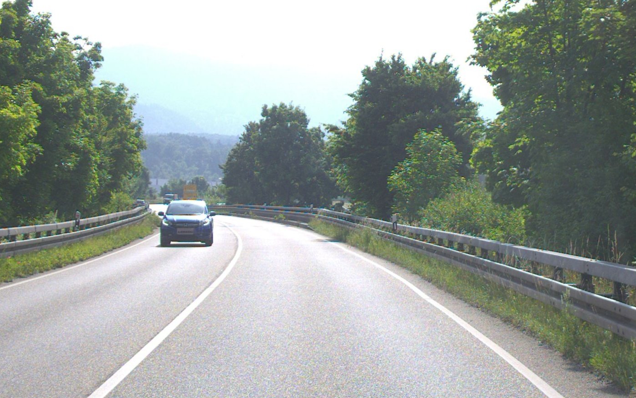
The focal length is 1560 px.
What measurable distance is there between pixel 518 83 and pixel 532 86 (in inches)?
240

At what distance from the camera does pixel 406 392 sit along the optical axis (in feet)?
43.7

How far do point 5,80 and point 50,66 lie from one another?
4.88 meters

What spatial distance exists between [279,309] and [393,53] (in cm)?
4588

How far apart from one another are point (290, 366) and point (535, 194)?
20427 mm

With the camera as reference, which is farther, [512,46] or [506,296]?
[512,46]

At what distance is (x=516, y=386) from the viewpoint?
1368 cm

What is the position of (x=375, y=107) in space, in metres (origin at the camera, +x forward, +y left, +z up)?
(67.86, -2.50, 3.94)

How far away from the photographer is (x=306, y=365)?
51.2 ft

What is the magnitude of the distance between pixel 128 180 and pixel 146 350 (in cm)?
5682

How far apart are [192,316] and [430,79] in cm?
4688

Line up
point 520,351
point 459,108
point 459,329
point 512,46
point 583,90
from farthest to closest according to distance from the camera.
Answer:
1. point 459,108
2. point 512,46
3. point 583,90
4. point 459,329
5. point 520,351

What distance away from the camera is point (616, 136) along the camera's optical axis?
88.8ft

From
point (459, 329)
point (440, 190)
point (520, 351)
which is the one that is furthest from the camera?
point (440, 190)

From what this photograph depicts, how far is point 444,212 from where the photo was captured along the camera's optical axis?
4771 centimetres

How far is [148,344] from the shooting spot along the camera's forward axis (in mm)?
17870

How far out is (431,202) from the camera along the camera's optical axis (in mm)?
55783

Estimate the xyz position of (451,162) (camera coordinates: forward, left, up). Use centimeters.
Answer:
(5770, -495, 135)

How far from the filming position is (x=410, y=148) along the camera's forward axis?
66240 millimetres

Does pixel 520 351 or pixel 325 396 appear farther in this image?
pixel 520 351

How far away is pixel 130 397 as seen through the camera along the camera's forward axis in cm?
1302

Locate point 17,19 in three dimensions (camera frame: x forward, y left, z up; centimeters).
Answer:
(4863, 930, 551)

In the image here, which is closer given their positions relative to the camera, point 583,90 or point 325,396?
point 325,396
